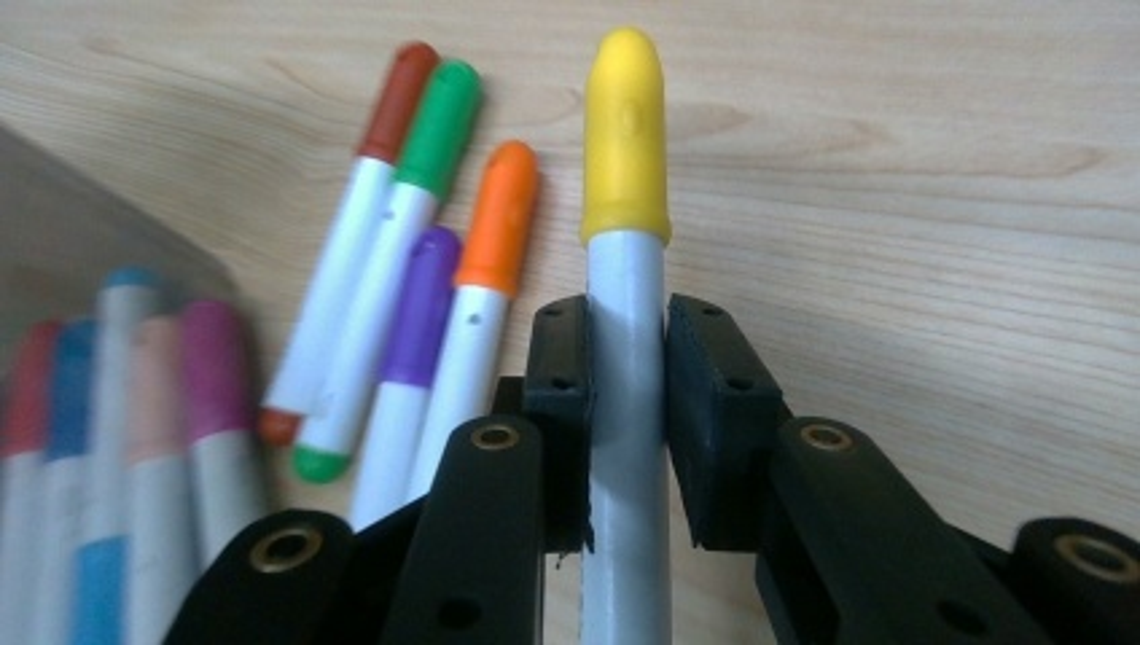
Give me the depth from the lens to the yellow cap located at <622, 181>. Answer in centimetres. It's 10.9 centimetres away.
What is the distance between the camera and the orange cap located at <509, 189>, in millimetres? About 165 millimetres from the camera.
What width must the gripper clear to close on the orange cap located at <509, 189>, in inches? Somewhere near 0.6 inches.
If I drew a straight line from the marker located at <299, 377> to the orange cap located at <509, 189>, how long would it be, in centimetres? Around 8.0 centimetres, point to point.
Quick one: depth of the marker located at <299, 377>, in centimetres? That's 16.7 centimetres.
